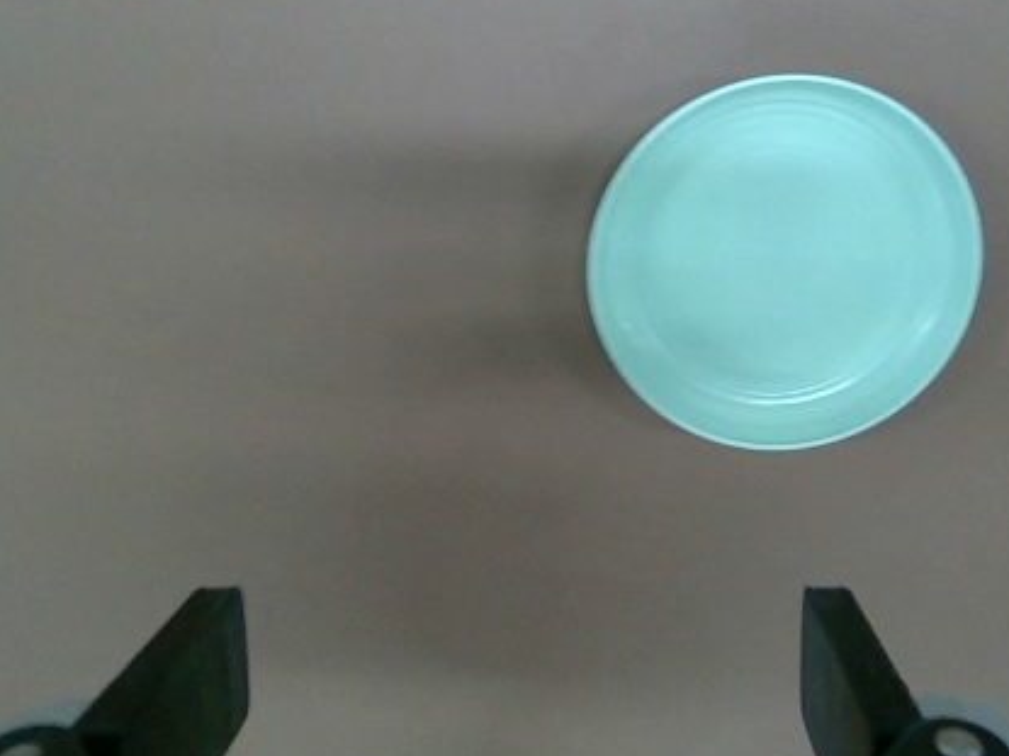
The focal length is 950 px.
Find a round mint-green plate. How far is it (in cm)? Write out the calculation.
Location: (786, 239)
Opposite edges: (589, 262), (981, 262)
Span in the image = 981 - 589 = 392 px
True span ≈ 19.7 cm
Distance from the camera = focal length · true span / span in the image = 950 · 19.7 / 392 = 47.7 cm
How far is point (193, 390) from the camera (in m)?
0.520
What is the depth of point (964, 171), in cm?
48.6
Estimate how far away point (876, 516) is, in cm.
53.6
